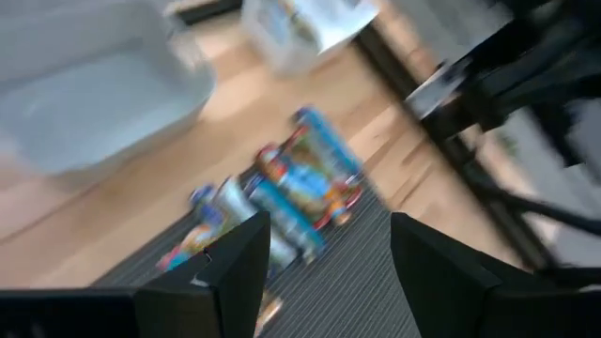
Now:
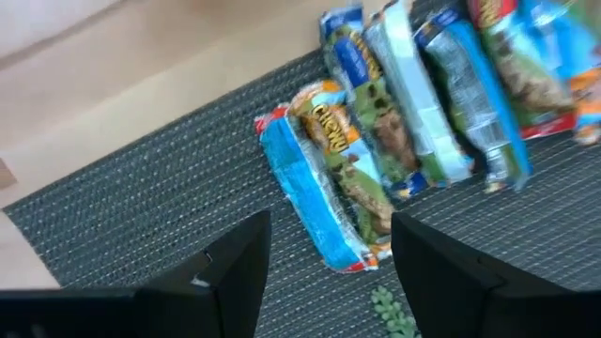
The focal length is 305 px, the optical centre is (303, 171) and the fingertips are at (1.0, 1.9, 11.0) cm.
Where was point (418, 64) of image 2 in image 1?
[248, 207]
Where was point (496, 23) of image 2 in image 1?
[280, 179]
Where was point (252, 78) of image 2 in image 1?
[154, 235]
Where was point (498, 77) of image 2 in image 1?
[290, 203]
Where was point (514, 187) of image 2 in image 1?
[319, 256]
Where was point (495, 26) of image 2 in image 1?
[280, 180]
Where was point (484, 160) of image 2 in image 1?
[298, 247]
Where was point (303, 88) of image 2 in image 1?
[187, 234]
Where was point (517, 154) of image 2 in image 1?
[313, 238]
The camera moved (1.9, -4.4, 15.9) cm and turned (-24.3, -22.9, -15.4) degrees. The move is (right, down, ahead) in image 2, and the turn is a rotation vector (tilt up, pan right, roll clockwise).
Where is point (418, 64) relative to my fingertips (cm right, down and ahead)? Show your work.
Match in image 1: (248, 207)
Lens distortion: small
Corrected for the turn = (248, 207) rotated by (24.3, 22.9, 15.4) degrees = (383, 74)
Shift in x = 383 - 418 = -35 px
Pixels from centre = 383 - 303 = 80 px
Depth = (focal length * move right - pixels from centre * move ahead) / shift = (305 * 1.9 - 80 * 15.9) / (-35) = (579.5 - 1272) / (-35) = -692.5 / (-35) = 19.8 cm
Right of the camera = (x - centre x) * depth / focal length = (418 - 303) * 19.8 / 305 = 7.5 cm
Down from the camera = (y - centre y) * depth / focal length = (64 - 171) * 19.8 / 305 = -6.9 cm
From the fingertips = (right, down, depth) - fingertips = (7.5, -6.9, 19.8) - (1.0, 1.9, 11.0) = (6.5, -8.8, 8.8) cm
Would the fingertips close on that exact spot? no
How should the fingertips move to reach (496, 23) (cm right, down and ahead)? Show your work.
Match in image 1: (280, 179)
Lens distortion: small
Corrected for the turn = (280, 179) rotated by (24.3, 22.9, 15.4) degrees = (428, 50)
Shift in x = 428 - 496 = -68 px
Pixels from centre = 428 - 303 = 125 px
Depth = (focal length * move right - pixels from centre * move ahead) / shift = (305 * 1.9 - 125 * 15.9) / (-68) = (579.5 - 1987.5) / (-68) = -1408 / (-68) = 20.7 cm
Right of the camera: about 13.3 cm
Down from the camera: about -10.2 cm
From the fingertips = (right, down, depth) - fingertips = (13.3, -10.2, 20.7) - (1.0, 1.9, 11.0) = (12.3, -12.1, 9.7) cm
Would the fingertips close on that exact spot? no
